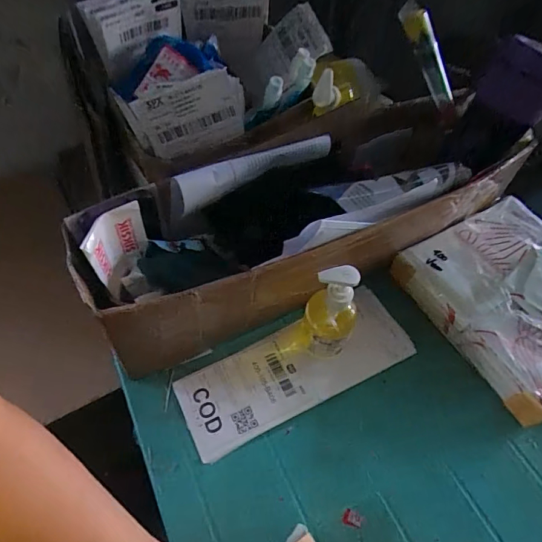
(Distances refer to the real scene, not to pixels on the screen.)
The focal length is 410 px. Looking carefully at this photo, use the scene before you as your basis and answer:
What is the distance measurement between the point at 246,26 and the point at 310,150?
0.718ft

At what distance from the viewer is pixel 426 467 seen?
47.7 centimetres

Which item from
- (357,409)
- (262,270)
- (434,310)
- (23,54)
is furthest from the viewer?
(23,54)

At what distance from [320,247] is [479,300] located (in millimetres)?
226

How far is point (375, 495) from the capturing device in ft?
1.491

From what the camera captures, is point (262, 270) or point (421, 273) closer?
point (262, 270)

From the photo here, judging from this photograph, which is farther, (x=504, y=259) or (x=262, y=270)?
(x=504, y=259)

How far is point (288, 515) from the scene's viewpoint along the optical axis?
0.433 metres

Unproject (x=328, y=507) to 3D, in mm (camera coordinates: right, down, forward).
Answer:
(62, 252, 443)

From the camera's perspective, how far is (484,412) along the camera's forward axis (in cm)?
51.4

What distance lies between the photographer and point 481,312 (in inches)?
20.22

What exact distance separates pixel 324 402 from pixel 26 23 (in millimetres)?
674

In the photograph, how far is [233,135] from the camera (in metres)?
0.488

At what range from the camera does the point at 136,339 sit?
43.9cm

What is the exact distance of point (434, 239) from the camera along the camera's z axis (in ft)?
1.960

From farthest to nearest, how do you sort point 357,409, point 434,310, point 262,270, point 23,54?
point 23,54
point 434,310
point 357,409
point 262,270

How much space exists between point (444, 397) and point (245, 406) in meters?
0.251

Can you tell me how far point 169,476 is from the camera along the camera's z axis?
448 millimetres

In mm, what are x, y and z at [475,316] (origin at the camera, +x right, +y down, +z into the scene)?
(255, 56, 514)

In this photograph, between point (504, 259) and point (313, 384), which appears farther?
point (504, 259)

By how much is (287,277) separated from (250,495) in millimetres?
237

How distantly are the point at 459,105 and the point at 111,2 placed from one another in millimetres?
495

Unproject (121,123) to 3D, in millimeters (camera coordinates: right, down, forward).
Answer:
(-181, -178, 498)
